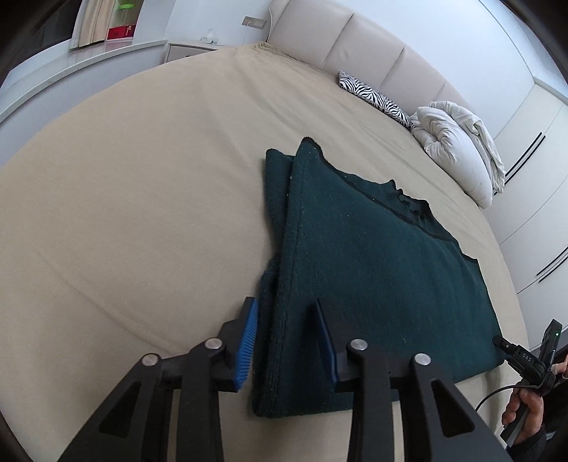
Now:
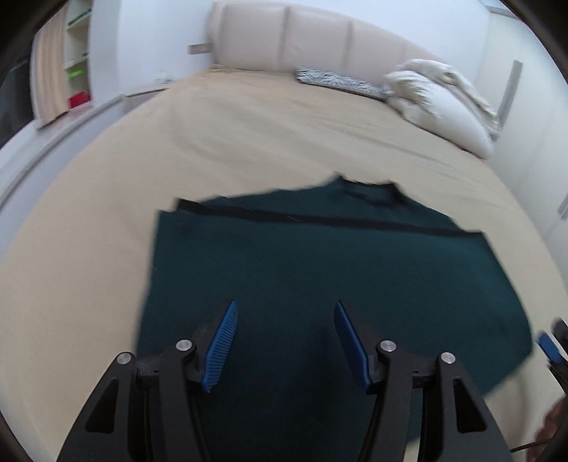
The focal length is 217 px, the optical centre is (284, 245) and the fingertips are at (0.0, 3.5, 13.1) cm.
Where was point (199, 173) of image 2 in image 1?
[287, 136]
